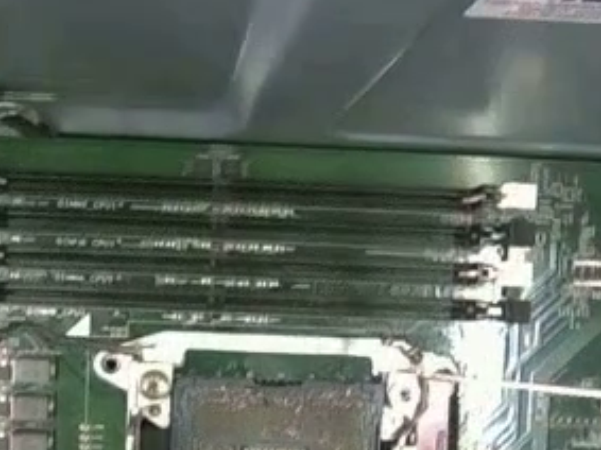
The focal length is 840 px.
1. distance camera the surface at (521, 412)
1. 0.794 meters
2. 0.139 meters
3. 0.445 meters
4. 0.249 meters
4
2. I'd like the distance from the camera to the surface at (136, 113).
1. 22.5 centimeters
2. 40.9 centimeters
1
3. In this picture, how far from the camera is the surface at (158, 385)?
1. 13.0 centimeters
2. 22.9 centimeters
2
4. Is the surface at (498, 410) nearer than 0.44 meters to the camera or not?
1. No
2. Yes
2
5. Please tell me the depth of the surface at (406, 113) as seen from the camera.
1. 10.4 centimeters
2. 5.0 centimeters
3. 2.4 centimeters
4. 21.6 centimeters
4
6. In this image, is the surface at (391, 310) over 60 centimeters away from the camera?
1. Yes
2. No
2
